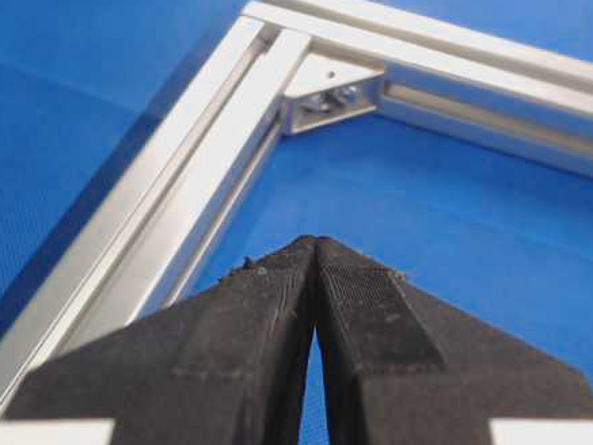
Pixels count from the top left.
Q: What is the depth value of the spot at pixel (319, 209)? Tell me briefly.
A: Around 29.4 centimeters.
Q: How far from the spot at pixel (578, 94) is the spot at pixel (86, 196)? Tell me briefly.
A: I'd say 17.4 centimeters.
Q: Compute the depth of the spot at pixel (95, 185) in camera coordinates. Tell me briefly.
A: Maybe 29.4 centimeters.
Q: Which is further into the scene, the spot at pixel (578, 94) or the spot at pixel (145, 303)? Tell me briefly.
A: The spot at pixel (578, 94), it's more distant.
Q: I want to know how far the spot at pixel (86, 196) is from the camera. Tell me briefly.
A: Its depth is about 29.1 centimeters.
